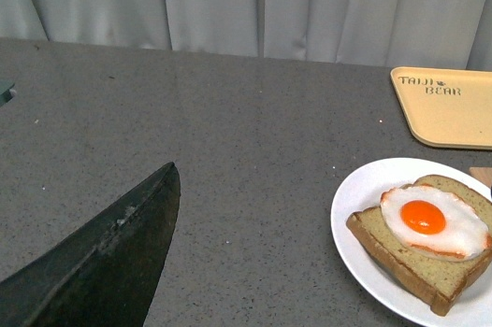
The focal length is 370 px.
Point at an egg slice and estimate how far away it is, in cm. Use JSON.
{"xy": [431, 220], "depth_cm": 35.9}
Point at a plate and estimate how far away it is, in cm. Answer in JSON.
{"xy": [479, 308], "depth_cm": 31.9}
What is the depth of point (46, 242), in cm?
37.0
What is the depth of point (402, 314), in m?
0.306
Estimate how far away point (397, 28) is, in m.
0.692
